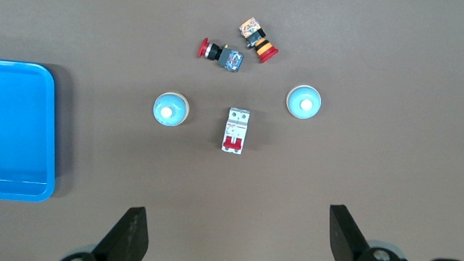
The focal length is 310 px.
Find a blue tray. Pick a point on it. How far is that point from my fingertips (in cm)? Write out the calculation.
Where the fingertips would meet: at (238, 211), depth ≈ 16.4 cm
Blue tray: at (27, 99), depth ≈ 58.3 cm
Ahead = object depth - fingertip depth = 58.3 - 16.4 = 41.9 cm
Right of the fingertips ≈ -42.7 cm
Down from the fingertips ≈ -5.8 cm
Distance = √(ahead² + right² + down²) = √(41.9² + (-42.7)² + (-5.8)²) = 60.1 cm
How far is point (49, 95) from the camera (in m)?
0.56
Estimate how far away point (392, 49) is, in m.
0.58
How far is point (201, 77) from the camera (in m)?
0.58
